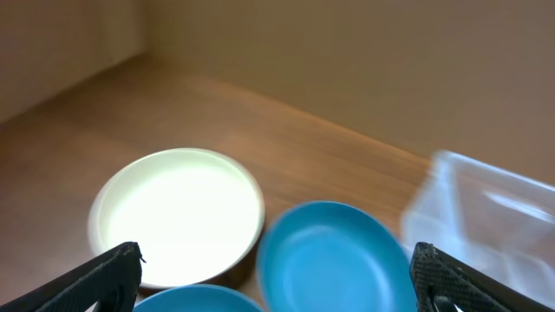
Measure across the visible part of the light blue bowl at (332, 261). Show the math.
True span ≈ 19.5 cm
Edges: (257, 256), (406, 256)
Apparent span = 406 − 257 = 149 px
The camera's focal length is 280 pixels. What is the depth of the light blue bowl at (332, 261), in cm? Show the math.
Depth = focal length × true span ÷ apparent span = 280 × 19.5 ÷ 149 = 36.6 cm
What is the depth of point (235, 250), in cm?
37.3
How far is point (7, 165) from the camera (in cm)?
40.3
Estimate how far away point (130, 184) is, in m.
0.385
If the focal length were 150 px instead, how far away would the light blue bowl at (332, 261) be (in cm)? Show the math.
Depth = focal length × true span ÷ apparent span = 150 × 19.5 ÷ 149 = 19.6 cm
